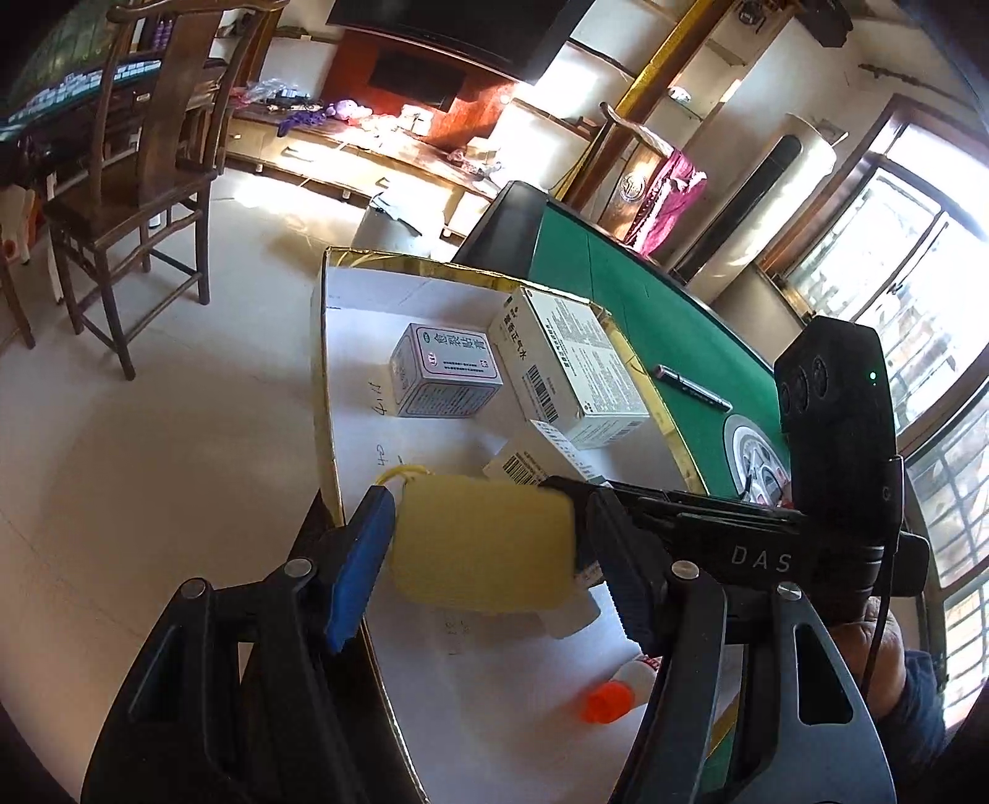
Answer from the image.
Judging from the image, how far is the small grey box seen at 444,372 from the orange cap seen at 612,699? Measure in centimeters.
Somewhere around 17.7 cm.
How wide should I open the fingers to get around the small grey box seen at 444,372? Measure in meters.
About 0.056 m, judging by the image.
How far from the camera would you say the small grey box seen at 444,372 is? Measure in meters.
It's 0.176 m away.
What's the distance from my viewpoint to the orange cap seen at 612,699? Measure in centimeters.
I'd estimate 13.2 cm.
